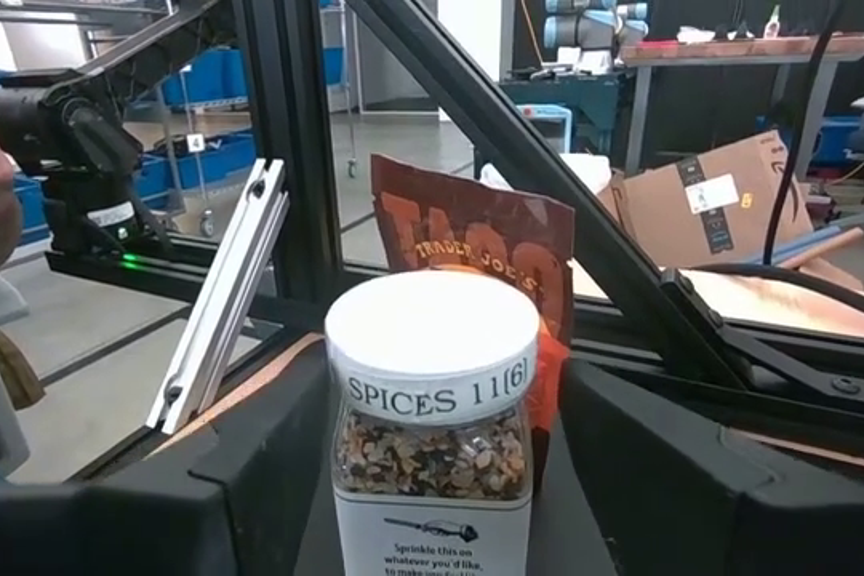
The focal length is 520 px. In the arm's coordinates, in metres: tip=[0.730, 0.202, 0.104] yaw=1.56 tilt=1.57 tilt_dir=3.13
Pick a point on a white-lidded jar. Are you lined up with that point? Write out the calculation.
White-lidded jar: at (431, 412)
Where the gripper would land if lowered vertically: (448, 379)
Offset right in the image ≈ -0.004 m
Offset up in the image ≈ -0.016 m
Image right, in the arm's axes = (cos(yaw), sin(yaw)) = (cos(1.56), sin(1.56)) = (0.011, 1.000)
Image up, in the arm's axes = (-sin(yaw), cos(yaw)) = (-1.000, 0.011)
Move = offset right · image right + offset up · image up = -0.004 · (0.011, 1.000) + (-0.016) · (-1.000, 0.011) = (0.016, -0.004) m
Goal = tip + move = (0.730, 0.202) + (0.016, -0.004) = (0.746, 0.198) m
Length of the move = √(0.016² + (-0.004)²) = 0.016 m
Lined up (within 0.02 m)? 0.016 < 0.02, so yes
